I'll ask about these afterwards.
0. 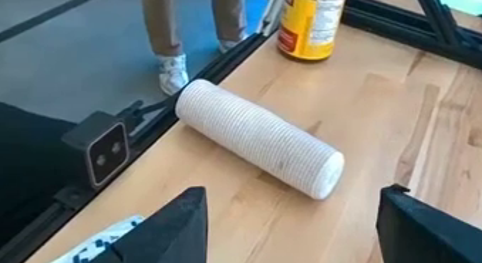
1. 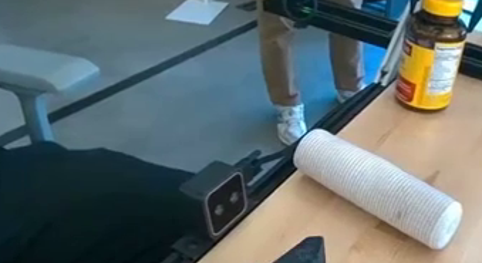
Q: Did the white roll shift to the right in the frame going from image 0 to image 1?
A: yes
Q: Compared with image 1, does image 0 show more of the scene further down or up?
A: down
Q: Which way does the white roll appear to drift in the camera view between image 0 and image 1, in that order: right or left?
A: right
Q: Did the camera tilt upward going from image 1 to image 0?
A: no
